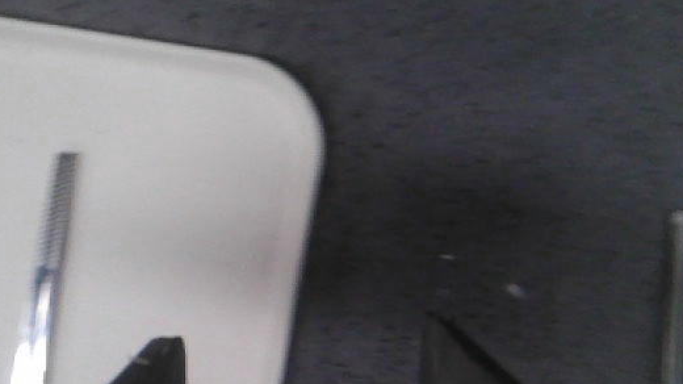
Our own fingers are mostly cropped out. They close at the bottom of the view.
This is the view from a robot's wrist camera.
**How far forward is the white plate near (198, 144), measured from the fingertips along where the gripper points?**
about 12.9 centimeters

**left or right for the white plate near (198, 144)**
left

